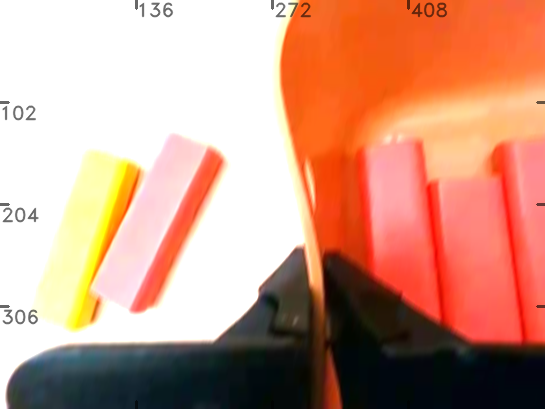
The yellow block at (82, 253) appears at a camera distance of 0.15 meters.
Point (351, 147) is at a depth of 0.14 meters.
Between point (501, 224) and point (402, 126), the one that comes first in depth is point (501, 224).
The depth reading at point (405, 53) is 0.12 meters.
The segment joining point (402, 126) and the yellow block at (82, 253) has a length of 0.14 meters.
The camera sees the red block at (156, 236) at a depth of 0.15 meters.
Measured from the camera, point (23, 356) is 0.17 meters away.
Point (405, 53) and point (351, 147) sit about 0.04 meters from each other.
